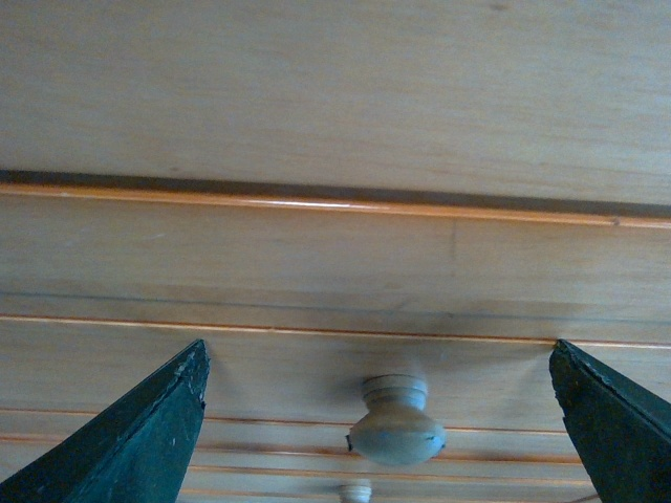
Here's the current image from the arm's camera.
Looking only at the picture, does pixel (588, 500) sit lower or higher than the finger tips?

Lower.

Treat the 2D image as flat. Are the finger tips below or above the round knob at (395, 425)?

Above.

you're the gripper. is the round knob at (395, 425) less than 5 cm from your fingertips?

Yes.

